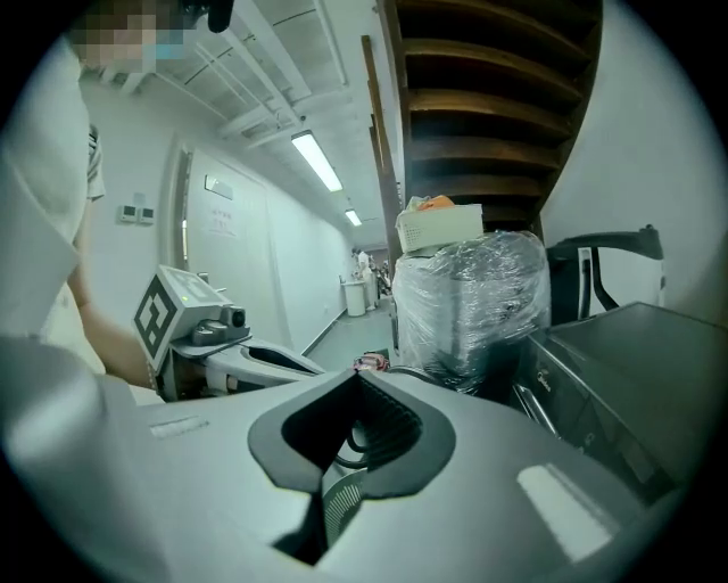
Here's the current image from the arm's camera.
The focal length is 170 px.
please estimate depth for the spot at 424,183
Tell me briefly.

99.0cm, roughly.

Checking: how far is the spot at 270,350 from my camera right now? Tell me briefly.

It's 14.9cm away.

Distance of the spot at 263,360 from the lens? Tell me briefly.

14.5cm or so.

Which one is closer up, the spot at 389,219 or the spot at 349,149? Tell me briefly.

The spot at 389,219.

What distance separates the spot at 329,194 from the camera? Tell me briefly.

About 298.3cm.

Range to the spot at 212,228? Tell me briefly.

The camera is 94.9cm from the spot at 212,228.

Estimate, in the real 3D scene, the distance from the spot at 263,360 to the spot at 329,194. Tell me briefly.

They're about 343.6cm apart.

